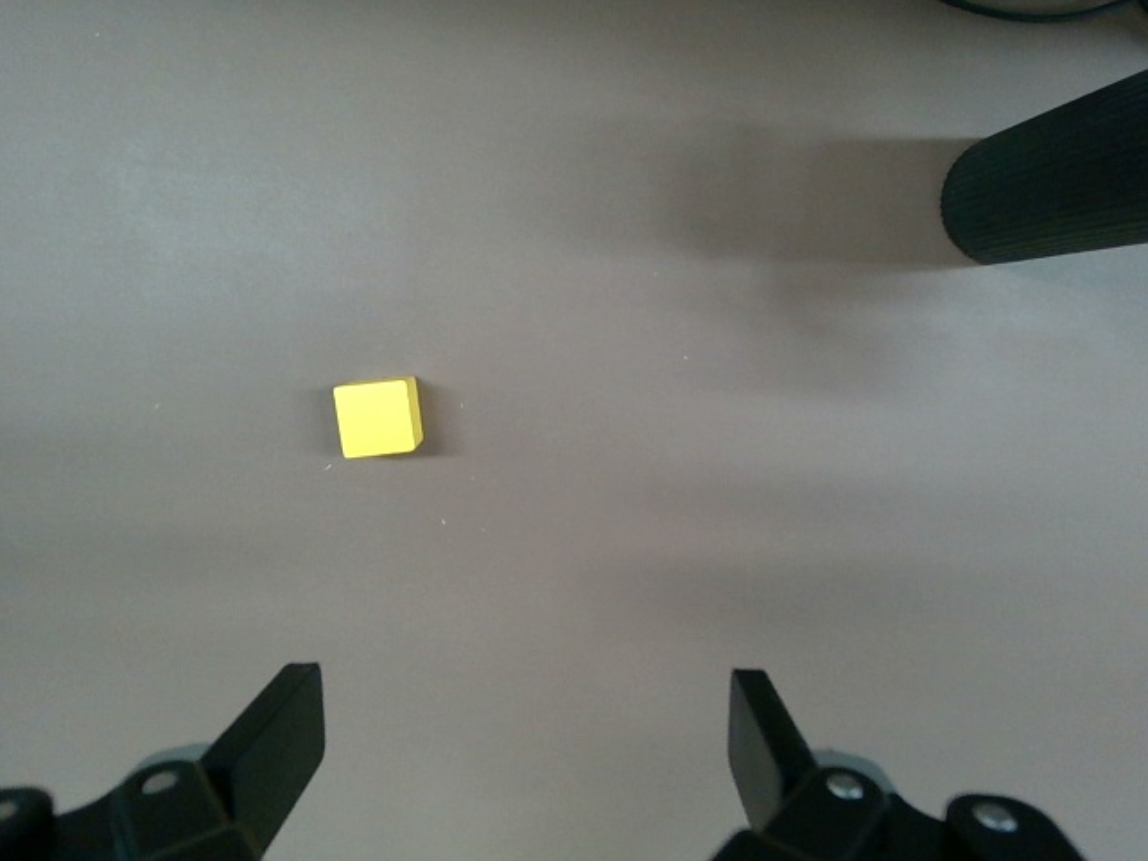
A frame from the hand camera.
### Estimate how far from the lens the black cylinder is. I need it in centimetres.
approx. 40cm

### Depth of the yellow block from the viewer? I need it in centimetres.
approx. 47cm

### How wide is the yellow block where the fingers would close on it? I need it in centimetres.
approx. 5cm

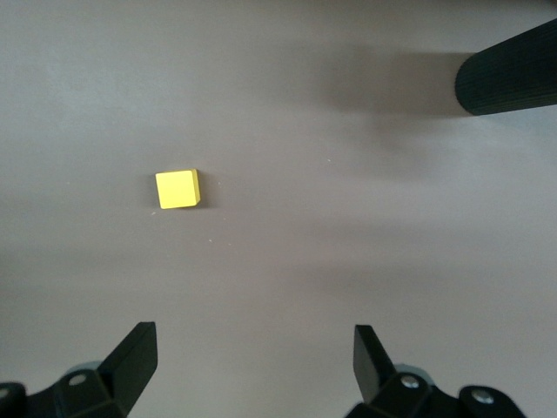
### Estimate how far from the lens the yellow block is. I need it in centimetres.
approx. 46cm

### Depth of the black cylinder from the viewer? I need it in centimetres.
approx. 39cm

